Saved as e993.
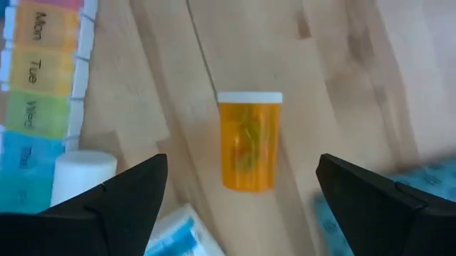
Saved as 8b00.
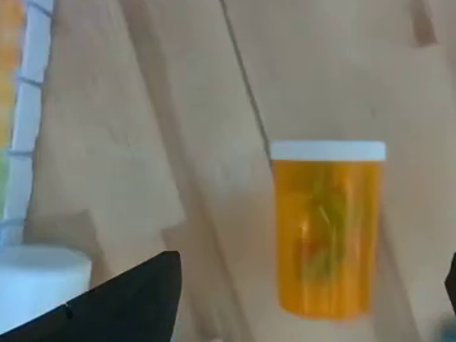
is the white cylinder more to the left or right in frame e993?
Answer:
Left
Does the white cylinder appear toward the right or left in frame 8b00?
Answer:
Left
